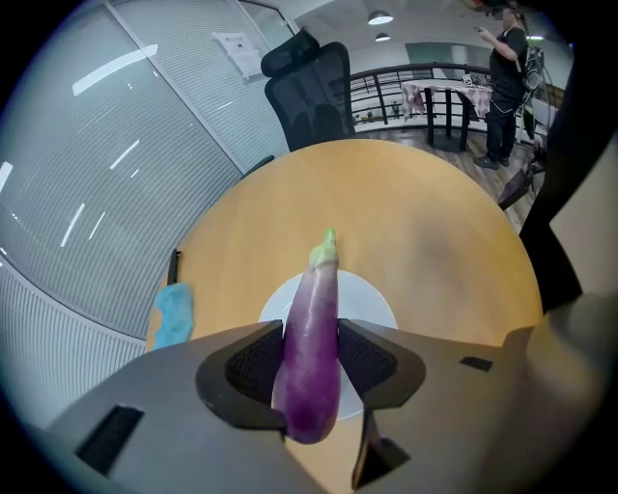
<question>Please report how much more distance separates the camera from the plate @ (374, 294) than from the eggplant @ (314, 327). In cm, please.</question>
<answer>My estimate is 3.8 cm.</answer>
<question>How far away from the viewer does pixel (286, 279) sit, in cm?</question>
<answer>Its depth is about 19.9 cm.</answer>
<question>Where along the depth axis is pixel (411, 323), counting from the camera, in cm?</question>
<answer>About 11.0 cm.</answer>
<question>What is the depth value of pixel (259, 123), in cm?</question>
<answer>82.4 cm from the camera.</answer>
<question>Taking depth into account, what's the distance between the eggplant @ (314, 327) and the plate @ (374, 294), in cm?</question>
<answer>roughly 7.2 cm</answer>
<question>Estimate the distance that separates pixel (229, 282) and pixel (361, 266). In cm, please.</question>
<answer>~23.2 cm</answer>
